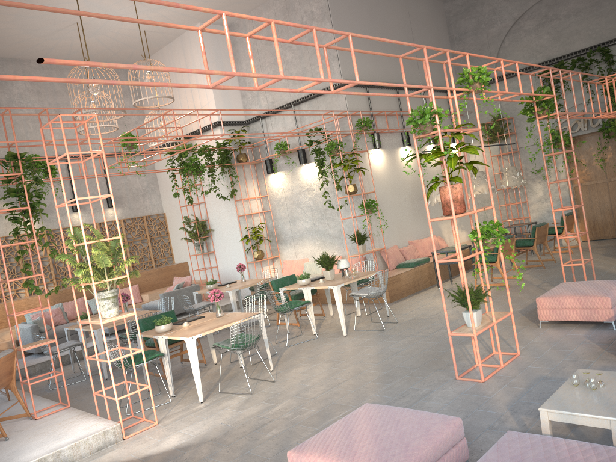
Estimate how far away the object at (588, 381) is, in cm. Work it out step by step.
Edge pixels: (570, 380), (605, 383)
Actual size ≈ 25.2 cm
Apparent size = sqrt((605 - 570)^2 + (383 - 380)^2) = 35 px
Focal length ≈ 530 px
Depth = focal length * actual size / apparent size = 530 * 25.2 / 35 = 381.6 cm
